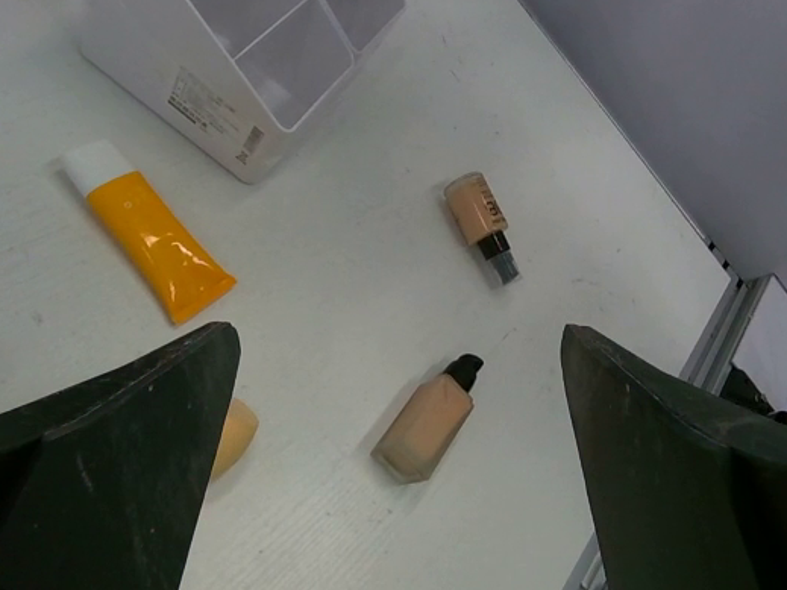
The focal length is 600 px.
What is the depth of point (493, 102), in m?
0.60
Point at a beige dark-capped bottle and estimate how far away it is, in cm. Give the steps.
Pixel: (420, 436)
Endpoints: (411, 399), (456, 432)
Size in pixels = √((456 − 411)² + (432 − 399)²) = 56 px
Physical size ≈ 3.6 cm
Depth = focal length × physical size / size in pixels = 600 × 3.6 / 56 = 38.6 cm
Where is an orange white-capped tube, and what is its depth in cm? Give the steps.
Pixel: (175, 264)
Endpoints: (91, 145), (208, 305)
Size in pixels = √((208 − 91)² + (305 − 145)²) = 198 px
Physical size ≈ 11.8 cm
Depth = focal length × physical size / size in pixels = 600 × 11.8 / 198 = 35.8 cm
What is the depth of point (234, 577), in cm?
31.5
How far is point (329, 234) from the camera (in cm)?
43.3
